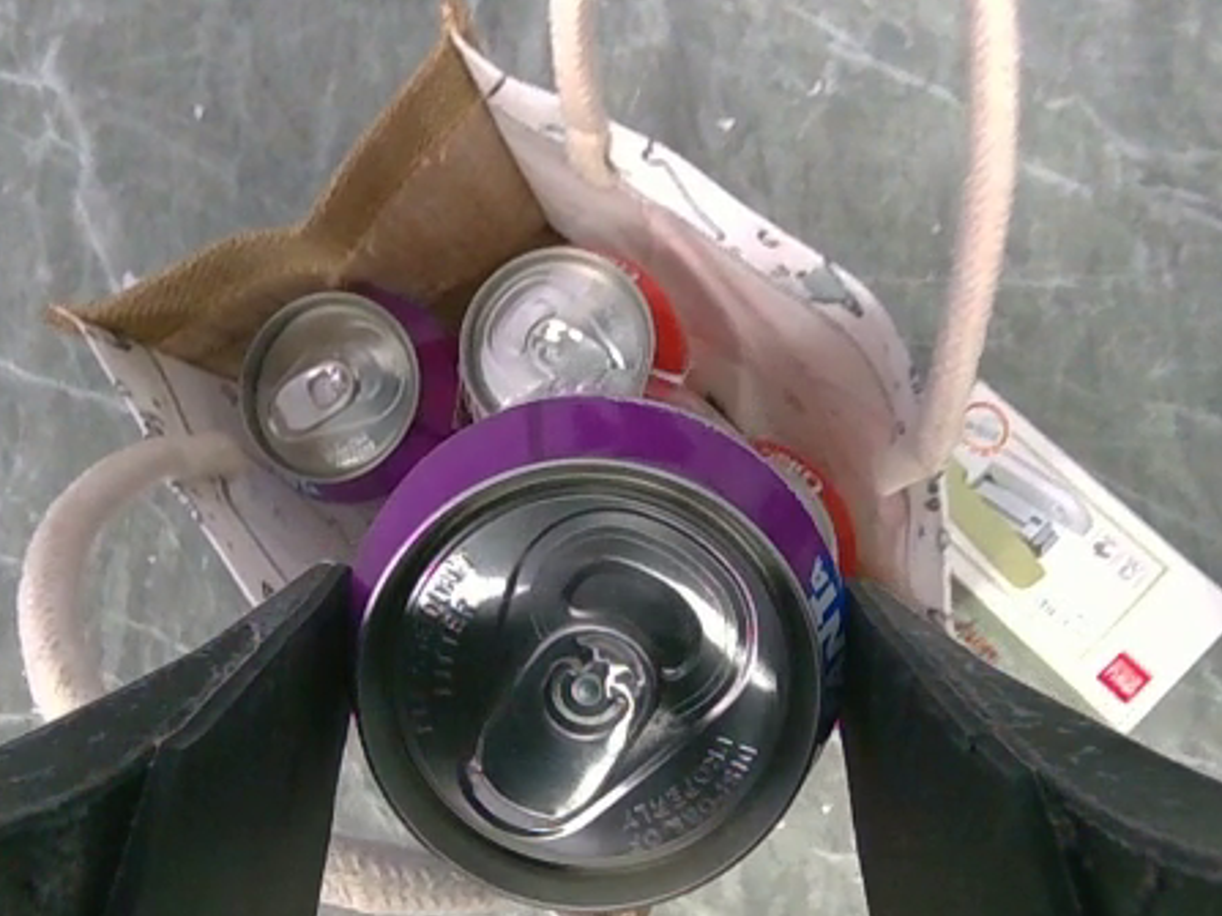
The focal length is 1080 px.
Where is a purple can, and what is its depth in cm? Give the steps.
Location: (351, 373)
Edge pixels: (272, 464), (423, 313)
Span in the image = √((423 − 272)² + (464 − 313)²) = 214 px
Actual span ≈ 6.1 cm
Distance from the camera = focal length × actual span ÷ span in the image = 1080 × 6.1 ÷ 214 = 30.8 cm
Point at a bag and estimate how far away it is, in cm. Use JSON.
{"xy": [485, 168], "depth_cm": 31.2}
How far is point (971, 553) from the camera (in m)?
0.34
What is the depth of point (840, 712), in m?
0.14
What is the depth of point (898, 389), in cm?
24.9
